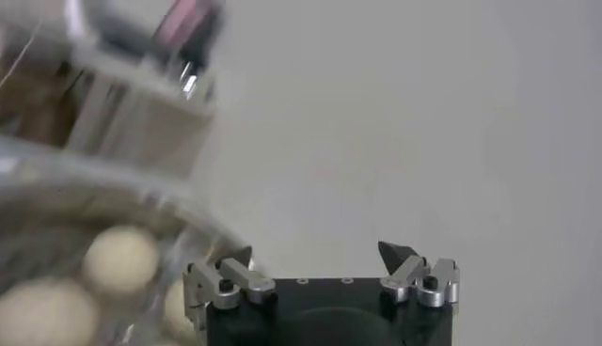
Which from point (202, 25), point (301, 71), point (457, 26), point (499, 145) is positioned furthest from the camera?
point (202, 25)

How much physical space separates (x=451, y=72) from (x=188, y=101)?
26.53 inches

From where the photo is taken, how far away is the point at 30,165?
24.21 inches

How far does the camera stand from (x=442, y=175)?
48.7cm

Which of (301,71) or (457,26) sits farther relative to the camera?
(301,71)

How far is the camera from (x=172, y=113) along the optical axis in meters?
1.106

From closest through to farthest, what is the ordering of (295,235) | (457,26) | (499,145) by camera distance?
(499,145), (457,26), (295,235)

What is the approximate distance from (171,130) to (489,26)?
0.968m

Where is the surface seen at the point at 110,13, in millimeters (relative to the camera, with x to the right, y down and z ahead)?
(-634, -542, 1007)

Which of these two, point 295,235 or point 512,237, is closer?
point 512,237

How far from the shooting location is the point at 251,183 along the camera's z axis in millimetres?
764

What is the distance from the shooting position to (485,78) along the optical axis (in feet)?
1.541

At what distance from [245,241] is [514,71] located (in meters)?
0.605

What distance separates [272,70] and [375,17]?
293mm

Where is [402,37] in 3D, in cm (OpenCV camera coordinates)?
(18.9, -27.1, 59.0)

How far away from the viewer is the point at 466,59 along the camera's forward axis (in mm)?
496

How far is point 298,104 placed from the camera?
2.375 feet

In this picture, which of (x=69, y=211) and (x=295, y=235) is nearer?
(x=69, y=211)

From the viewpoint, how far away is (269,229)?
0.695 meters

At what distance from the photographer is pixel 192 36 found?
1.022 m

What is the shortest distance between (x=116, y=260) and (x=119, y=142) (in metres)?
1.152

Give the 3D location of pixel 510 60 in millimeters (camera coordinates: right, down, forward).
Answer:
(304, -174, 451)

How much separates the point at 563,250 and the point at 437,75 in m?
0.318
